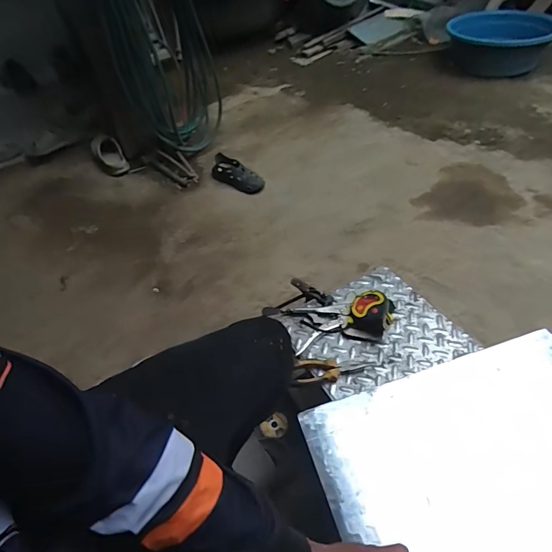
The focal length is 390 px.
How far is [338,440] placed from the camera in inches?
25.49

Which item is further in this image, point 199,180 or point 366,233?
point 199,180

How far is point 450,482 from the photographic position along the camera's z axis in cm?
58.5

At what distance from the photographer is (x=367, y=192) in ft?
5.281

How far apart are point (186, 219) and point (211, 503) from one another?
4.327 feet

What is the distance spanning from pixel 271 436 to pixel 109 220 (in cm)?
107.2

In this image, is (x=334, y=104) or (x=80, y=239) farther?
(x=334, y=104)

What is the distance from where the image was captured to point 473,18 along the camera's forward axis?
2.289m

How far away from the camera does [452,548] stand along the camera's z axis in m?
0.519

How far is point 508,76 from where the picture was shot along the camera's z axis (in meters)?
2.365

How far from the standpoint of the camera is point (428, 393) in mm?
688

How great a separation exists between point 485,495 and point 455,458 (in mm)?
61

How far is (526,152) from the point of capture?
1731 mm

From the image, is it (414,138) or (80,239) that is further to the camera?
(414,138)

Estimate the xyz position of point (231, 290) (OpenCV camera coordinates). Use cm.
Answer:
(-15.0, 4.9, 132.4)

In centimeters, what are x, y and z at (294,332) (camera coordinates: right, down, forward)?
(3.7, 11.6, 80.4)

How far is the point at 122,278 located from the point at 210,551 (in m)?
1.174

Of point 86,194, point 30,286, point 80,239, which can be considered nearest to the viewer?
point 30,286

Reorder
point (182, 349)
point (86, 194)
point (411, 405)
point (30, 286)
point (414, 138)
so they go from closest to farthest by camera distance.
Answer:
point (182, 349) → point (411, 405) → point (30, 286) → point (86, 194) → point (414, 138)

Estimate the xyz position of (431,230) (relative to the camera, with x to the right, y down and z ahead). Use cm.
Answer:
(57.2, -16.5, 144.0)

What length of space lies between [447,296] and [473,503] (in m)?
0.749

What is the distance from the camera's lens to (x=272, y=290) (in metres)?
1.297

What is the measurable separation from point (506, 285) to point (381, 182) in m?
0.664
